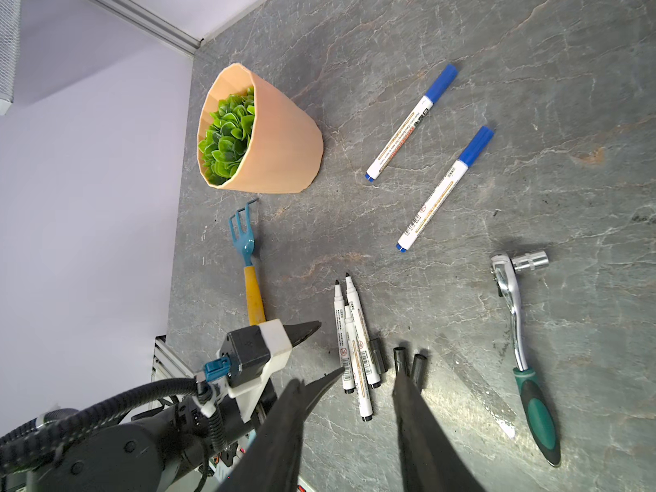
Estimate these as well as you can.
1. To hold on to the green-handled ratchet with a single half-width crop, which side should I cut away, left or right?
A) left
B) right
A
2. Which side of the image, right or left, is nearer to the blue cap located at (447, 76)?
A) left
B) right
B
3. Suppose the photo is turned upside down. Does the blue cap located at (447, 76) end up nearer the bottom than the yellow-handled rake?
A) no
B) yes
B
4. After rotating the image a quarter turn to the left, would the yellow-handled rake sit below or above the blue cap located at (447, 76)?
A) above
B) below
B
5. Suppose we store range-from-camera for the yellow-handled rake and the green-handled ratchet. Which gets the maximum of the two ranges, the yellow-handled rake or the green-handled ratchet?
A) the green-handled ratchet
B) the yellow-handled rake
B
6. Suppose the image is rotated so its right edge becomes the top edge. Would the yellow-handled rake be above or below the green-handled ratchet?
A) above
B) below
B
